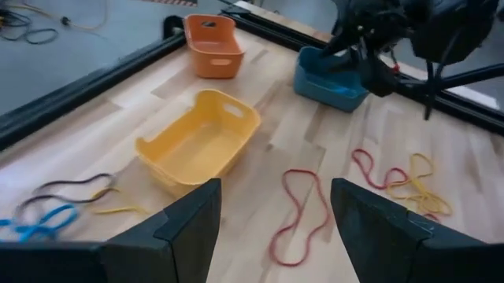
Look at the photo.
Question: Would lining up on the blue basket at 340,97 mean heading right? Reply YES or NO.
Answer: YES

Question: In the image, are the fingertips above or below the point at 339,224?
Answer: above

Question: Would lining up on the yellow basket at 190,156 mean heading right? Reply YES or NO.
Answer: NO

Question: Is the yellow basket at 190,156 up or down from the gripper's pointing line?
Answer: down

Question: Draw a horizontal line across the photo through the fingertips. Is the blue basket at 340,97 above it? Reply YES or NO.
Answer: YES

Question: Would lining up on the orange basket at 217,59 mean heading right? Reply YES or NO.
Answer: NO

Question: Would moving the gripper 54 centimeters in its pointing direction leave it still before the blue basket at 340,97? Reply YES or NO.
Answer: NO

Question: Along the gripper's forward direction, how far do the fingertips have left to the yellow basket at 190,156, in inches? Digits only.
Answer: 9

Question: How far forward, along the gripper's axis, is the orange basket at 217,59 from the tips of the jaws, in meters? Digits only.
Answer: 0.38

